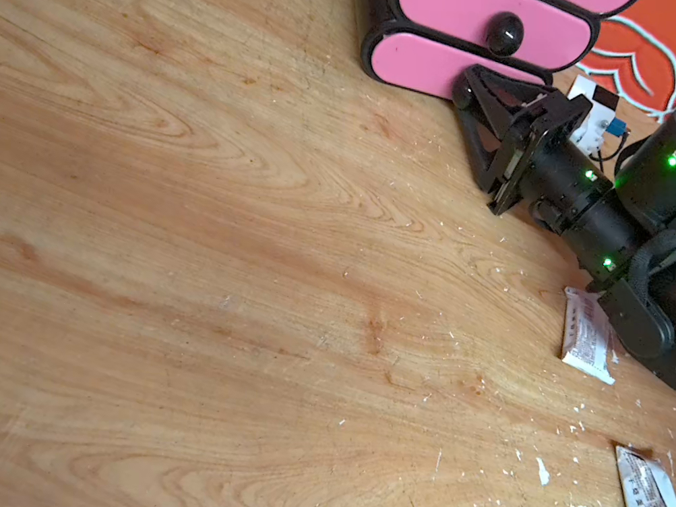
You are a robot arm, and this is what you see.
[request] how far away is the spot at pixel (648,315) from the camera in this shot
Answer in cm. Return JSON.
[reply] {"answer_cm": 29.6}
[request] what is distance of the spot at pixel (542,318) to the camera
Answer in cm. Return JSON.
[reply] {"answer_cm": 37.7}
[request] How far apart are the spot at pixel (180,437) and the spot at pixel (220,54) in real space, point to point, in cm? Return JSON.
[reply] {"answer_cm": 26.8}
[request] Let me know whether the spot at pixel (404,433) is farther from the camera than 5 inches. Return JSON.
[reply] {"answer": true}
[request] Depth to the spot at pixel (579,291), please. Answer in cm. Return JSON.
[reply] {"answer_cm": 40.2}
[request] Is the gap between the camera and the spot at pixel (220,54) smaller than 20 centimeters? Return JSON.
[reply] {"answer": false}
